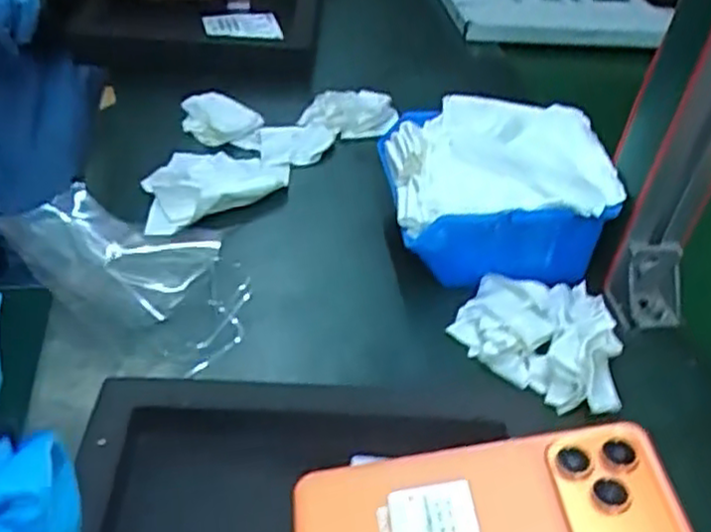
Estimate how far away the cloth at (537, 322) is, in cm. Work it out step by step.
Endpoints: (460, 307), (620, 410)
Real size ~ 11.4 cm
Size in the image = sqrt((620 - 460)**2 + (410 - 307)**2) = 190 px
Focal length ~ 740 px
Depth = focal length * real size / size in the image = 740 * 11.4 / 190 = 44.4 cm
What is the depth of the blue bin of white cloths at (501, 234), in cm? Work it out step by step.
Endpoints: (377, 150), (591, 258)
Real size ~ 16.7 cm
Size in the image = sqrt((591 - 377)**2 + (258 - 150)**2) = 240 px
Depth = focal length * real size / size in the image = 740 * 16.7 / 240 = 51.5 cm
